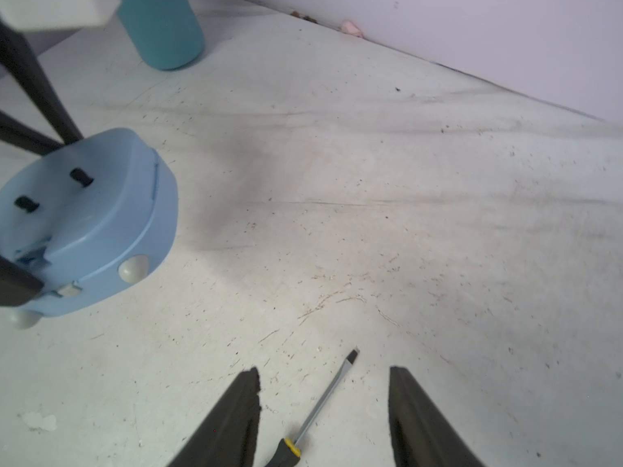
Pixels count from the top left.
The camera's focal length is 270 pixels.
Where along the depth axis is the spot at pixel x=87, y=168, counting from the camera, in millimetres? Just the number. 151
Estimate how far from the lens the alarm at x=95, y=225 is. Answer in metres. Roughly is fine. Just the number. 0.12
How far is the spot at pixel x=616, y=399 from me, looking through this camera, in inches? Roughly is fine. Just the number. 8
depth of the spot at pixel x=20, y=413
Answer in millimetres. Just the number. 233
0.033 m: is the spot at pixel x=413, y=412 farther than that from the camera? Yep
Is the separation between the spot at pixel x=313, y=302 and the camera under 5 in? Nope
